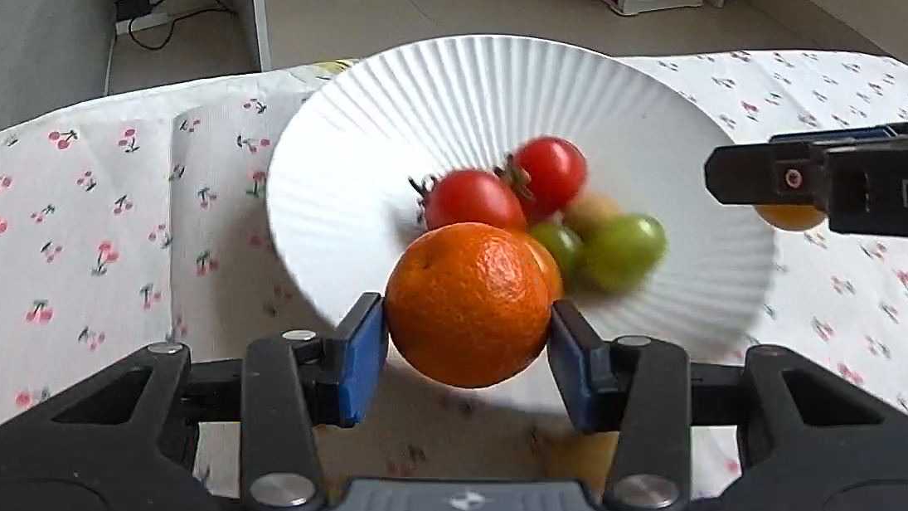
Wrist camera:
Q: If you packed items into a bag while scanning the picture left to right, would the mandarin near (468, 299) go in after the green fruit near (625, 246)?
A: no
Q: If a point cloud filter discards everything nearer than a cutoff distance, which of the green fruit near (625, 246) or the mandarin near (468, 299) could survive while the other is cut?
A: the green fruit
Q: A hand sweeping in sideways from the right side of the frame would come level with which one first, the mandarin near (468, 299) or the green fruit near (625, 246)?
A: the green fruit
